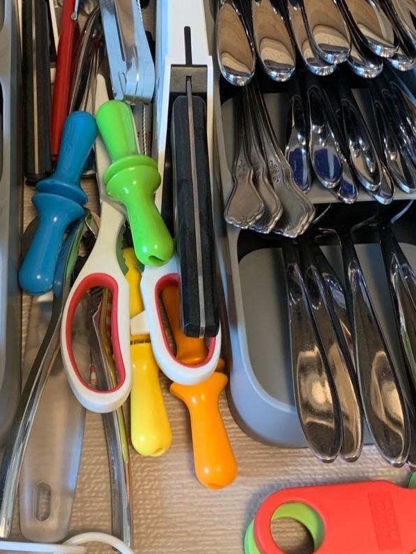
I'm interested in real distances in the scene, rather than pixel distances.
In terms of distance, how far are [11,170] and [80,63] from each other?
0.42 feet

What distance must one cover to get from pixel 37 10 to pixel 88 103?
0.08 meters

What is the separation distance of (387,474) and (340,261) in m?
0.14

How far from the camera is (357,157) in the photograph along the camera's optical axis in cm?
52

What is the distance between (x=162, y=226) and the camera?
19.6 inches

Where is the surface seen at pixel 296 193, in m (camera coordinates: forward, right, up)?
(0.49, 0.05, 0.05)

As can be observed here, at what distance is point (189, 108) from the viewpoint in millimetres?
505

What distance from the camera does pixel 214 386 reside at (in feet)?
1.65

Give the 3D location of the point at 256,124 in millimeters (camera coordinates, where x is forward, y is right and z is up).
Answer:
(536, 32, 101)

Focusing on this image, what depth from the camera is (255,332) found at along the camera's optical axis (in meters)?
0.50

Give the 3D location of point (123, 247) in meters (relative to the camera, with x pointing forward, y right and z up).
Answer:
(0.54, -0.06, 0.02)

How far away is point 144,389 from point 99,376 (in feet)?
0.10

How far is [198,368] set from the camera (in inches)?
18.8

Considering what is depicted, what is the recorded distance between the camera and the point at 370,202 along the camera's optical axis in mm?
554

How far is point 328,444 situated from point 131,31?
1.07 ft

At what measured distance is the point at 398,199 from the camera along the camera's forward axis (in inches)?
20.5

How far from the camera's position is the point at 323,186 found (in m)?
0.51

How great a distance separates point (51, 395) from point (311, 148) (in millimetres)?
228
